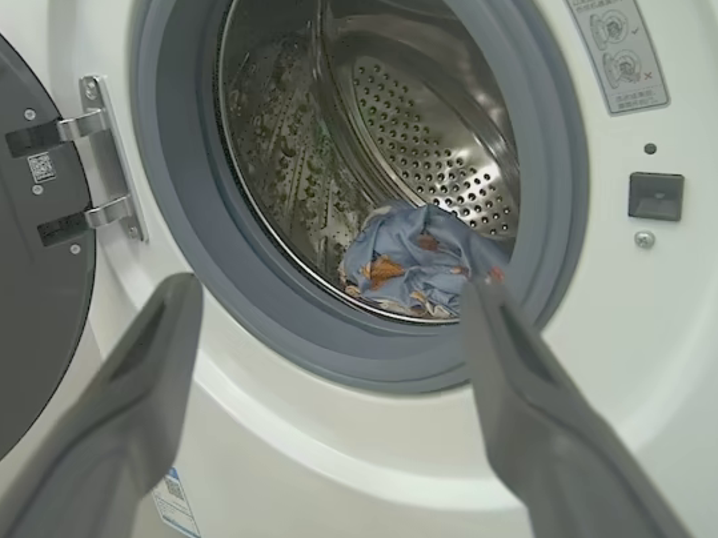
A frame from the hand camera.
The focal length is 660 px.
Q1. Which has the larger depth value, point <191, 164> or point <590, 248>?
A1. point <191, 164>

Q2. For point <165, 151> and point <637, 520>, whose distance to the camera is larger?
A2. point <165, 151>

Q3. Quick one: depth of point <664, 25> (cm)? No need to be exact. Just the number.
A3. 27

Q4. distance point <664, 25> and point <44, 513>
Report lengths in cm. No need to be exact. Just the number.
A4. 28

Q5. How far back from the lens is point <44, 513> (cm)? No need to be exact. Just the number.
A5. 6

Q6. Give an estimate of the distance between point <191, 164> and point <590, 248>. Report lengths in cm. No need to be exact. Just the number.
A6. 31

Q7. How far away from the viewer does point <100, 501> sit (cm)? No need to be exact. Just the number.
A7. 7

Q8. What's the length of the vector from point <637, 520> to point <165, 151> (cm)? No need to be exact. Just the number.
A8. 46

